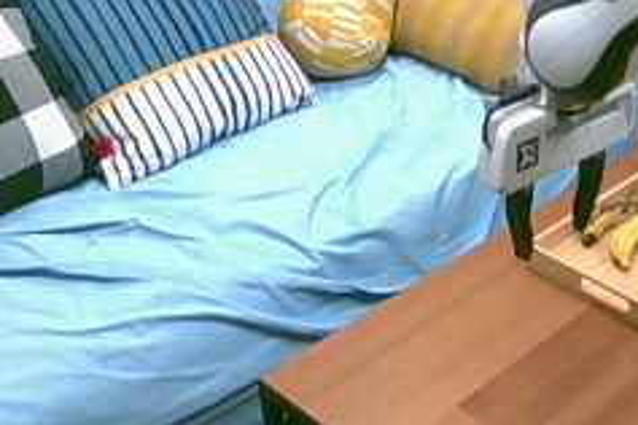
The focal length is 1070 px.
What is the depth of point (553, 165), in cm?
106.8
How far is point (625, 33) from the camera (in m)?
0.840
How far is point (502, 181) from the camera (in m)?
1.024
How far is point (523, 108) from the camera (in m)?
1.023
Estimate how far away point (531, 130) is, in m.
1.024
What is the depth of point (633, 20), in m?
0.830
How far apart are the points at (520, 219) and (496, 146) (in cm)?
10.6
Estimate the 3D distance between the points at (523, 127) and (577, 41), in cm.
16.6
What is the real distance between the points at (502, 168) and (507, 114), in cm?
5.1
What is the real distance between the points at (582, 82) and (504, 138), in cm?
14.6
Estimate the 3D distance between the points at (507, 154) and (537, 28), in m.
0.161
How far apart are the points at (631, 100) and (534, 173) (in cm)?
14.4
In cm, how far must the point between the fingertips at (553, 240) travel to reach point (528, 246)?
5.3
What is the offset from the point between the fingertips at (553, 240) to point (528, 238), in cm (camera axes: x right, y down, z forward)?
-2.9, -0.2, -5.1
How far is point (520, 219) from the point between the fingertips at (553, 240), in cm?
7.4
